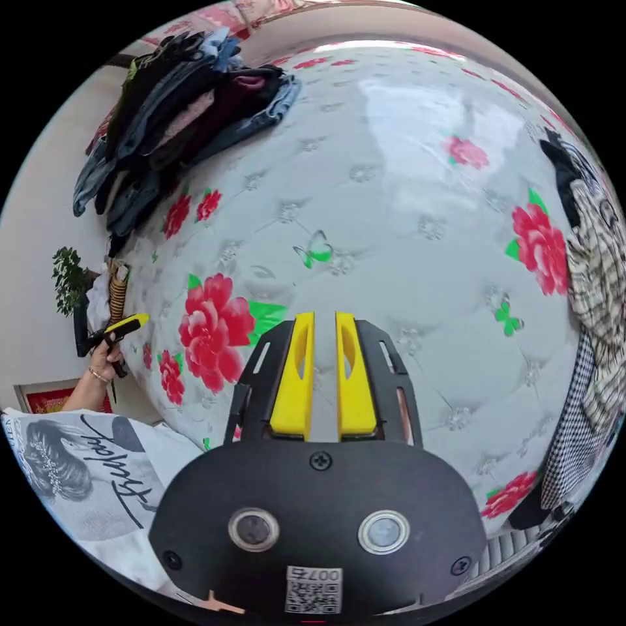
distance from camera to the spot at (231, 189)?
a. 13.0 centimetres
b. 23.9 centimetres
b
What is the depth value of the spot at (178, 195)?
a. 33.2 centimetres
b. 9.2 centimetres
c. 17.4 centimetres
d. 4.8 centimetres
a
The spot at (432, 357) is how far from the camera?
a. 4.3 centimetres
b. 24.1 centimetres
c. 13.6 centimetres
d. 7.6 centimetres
c
